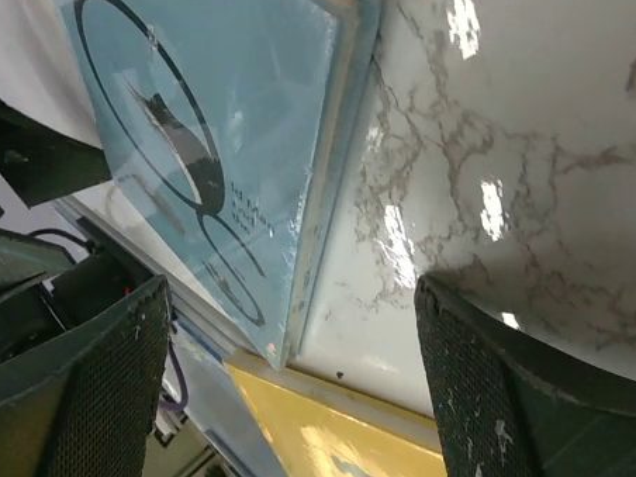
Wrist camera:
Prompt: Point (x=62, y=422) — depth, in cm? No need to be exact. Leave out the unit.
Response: 8

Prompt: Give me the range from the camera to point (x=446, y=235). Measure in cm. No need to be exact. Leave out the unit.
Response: 13

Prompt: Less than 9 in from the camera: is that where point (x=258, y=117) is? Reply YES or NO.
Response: YES

